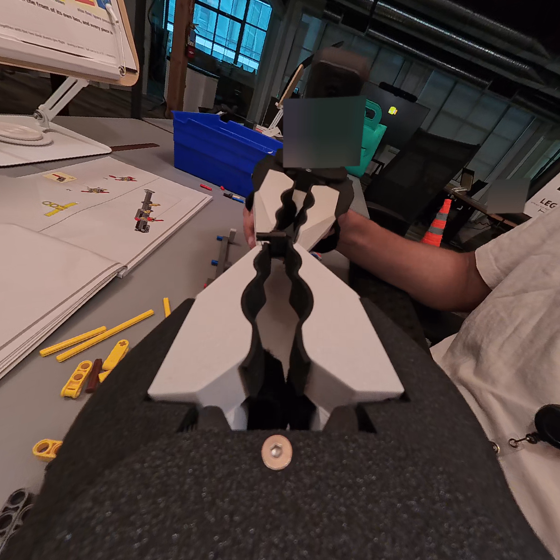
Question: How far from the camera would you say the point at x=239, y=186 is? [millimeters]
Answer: 523 mm

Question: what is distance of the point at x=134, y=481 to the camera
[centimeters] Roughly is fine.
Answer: 5 cm

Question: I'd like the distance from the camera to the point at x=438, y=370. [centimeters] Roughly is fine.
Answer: 7 cm

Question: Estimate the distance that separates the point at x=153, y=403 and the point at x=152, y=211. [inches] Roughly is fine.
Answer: 14 in

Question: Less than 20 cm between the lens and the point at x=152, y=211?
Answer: no

